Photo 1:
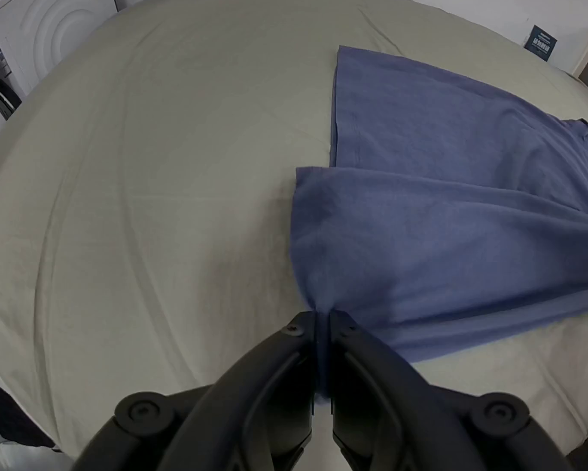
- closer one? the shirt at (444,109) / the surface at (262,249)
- Between the shirt at (444,109) and the surface at (262,249), the one more in the foreground is the surface at (262,249).
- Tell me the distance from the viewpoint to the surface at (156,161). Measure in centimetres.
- The distance from the camera to the surface at (156,161) is 19.4 cm.
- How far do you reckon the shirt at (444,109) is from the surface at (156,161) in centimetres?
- The distance of the shirt at (444,109) from the surface at (156,161) is about 30.5 cm.
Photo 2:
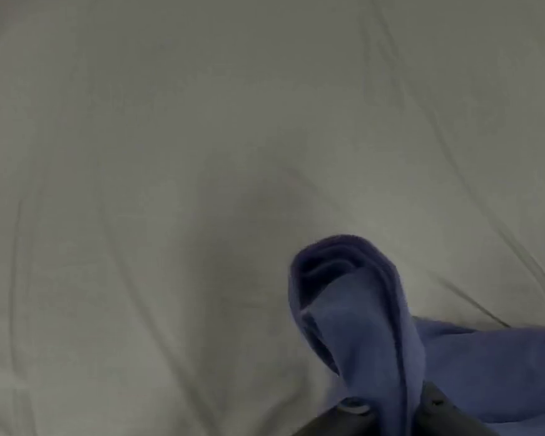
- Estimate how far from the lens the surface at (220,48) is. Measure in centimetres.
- The surface at (220,48) sits 42.5 cm from the camera.
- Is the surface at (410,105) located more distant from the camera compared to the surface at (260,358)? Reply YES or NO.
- YES
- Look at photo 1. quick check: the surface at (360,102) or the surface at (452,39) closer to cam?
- Of the surface at (452,39) and the surface at (360,102), the one nearer the lens is the surface at (360,102).
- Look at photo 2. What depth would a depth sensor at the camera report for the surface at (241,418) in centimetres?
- The z-distance from the camera to the surface at (241,418) is 24.9 cm.
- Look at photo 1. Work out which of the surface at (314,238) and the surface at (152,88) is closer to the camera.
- Of the surface at (314,238) and the surface at (152,88), the one in front from the camera's view is the surface at (314,238).
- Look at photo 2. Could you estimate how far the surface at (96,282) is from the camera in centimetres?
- The estimated depth of the surface at (96,282) from the camera is 30.5 cm.
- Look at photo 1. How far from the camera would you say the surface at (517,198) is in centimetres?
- From where the picture was taken, the surface at (517,198) is about 16.5 cm away.
